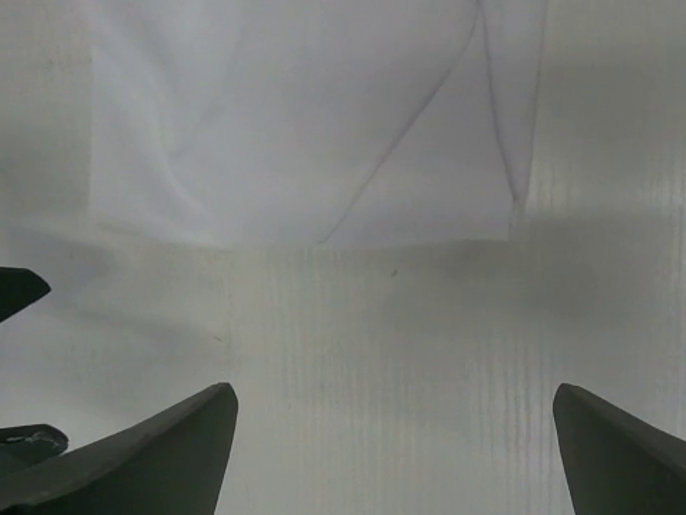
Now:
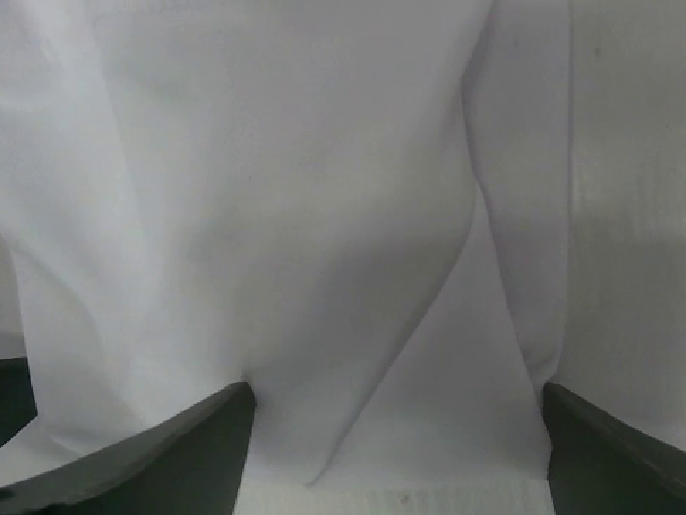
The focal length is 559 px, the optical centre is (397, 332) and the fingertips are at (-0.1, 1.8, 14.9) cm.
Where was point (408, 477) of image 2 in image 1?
[405, 234]
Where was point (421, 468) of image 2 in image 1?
[417, 227]
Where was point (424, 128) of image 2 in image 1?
out of view
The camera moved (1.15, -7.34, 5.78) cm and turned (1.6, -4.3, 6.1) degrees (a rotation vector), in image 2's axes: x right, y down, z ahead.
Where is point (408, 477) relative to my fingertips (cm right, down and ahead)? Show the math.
Same point in image 1: (405, 234)
Lens distortion: small
Without the rotation = (405, 234) rotated by (-1.6, 4.3, -6.1) degrees = (437, 247)
Disparity in y = 247 - 477 = -230 px
Pixels from centre = 247 - 332 = -85 px
Depth = (focal length × move down - pixels from centre × move ahead) / disparity = (559 × (-7.34) - (-85) × 5.78) / (-230) = (-4103.06 - (-491.3)) / (-230) = -3611.76 / (-230) = 15.7 cm
Right of the camera = (x - centre x) × depth / focal length = (408 - 397) × 15.7 / 559 = 0.3 cm
Down from the camera = (y - centre y) × depth / focal length = (477 - 332) × 15.7 / 559 = 4.1 cm
From the fingertips = (right, down, depth) - fingertips = (0.3, 4.1, 15.7) - (-0.1, 1.8, 14.9) = (0.4, 2.3, 0.8) cm
Would the fingertips close on that exact spot? no
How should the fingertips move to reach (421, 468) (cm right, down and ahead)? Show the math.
Same point in image 1: (417, 227)
Lens distortion: small
Without the rotation = (417, 227) rotated by (-1.6, 4.3, -6.1) degrees = (448, 239)
Disparity in y = 239 - 468 = -229 px
Pixels from centre = 239 - 332 = -93 px
Depth = (focal length × move down - pixels from centre × move ahead) / disparity = (559 × (-7.34) - (-93) × 5.78) / (-229) = (-4103.06 - (-537.54)) / (-229) = -3565.52 / (-229) = 15.6 cm
Right of the camera = (x - centre x) × depth / focal length = (421 - 397) × 15.6 / 559 = 0.7 cm
Down from the camera = (y - centre y) × depth / focal length = (468 - 332) × 15.6 / 559 = 3.8 cm
From the fingertips = (right, down, depth) - fingertips = (0.7, 3.8, 15.6) - (-0.1, 1.8, 14.9) = (0.8, 2.0, 0.7) cm
Would the fingertips close on that exact spot? maybe
